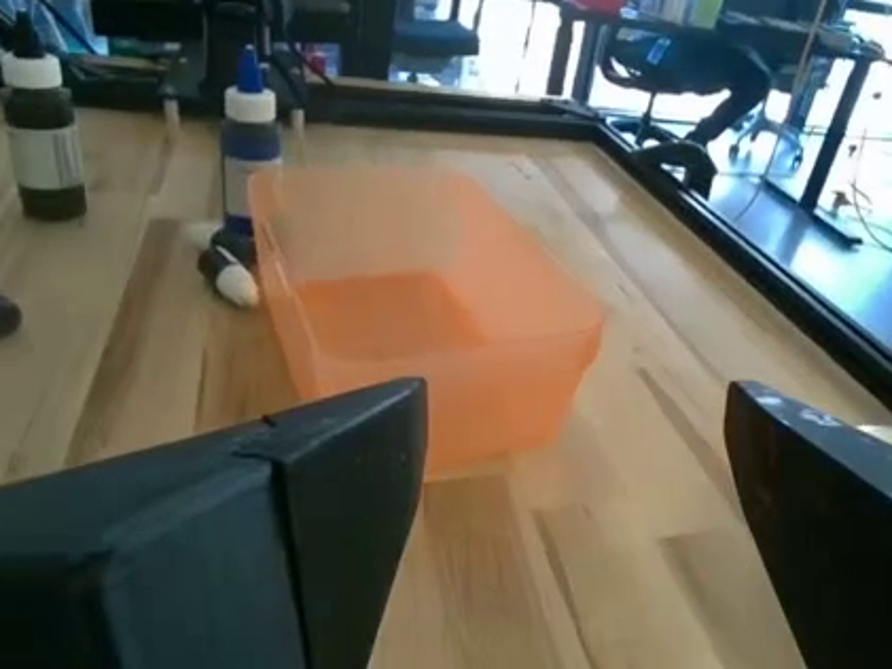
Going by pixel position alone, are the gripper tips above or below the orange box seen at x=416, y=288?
below
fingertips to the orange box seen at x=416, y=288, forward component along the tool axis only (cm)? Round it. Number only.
28
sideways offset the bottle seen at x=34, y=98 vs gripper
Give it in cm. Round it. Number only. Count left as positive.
28
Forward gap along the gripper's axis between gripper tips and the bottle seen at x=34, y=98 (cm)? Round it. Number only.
29
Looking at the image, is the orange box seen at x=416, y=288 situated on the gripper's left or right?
left
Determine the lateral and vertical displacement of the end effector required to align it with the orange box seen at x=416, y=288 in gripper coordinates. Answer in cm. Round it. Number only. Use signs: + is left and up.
[7, -9]
